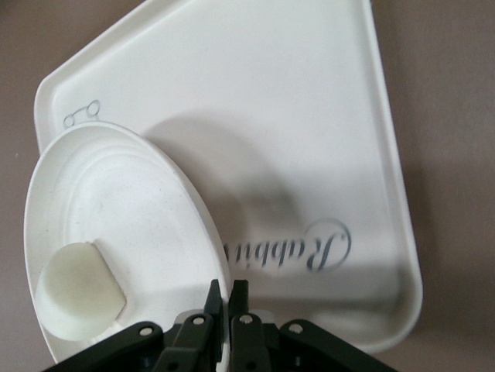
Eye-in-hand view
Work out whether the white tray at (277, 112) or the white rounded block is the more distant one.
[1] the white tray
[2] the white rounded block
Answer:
[2]
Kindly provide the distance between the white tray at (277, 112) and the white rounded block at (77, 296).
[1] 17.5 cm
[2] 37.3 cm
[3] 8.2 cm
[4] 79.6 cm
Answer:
[1]
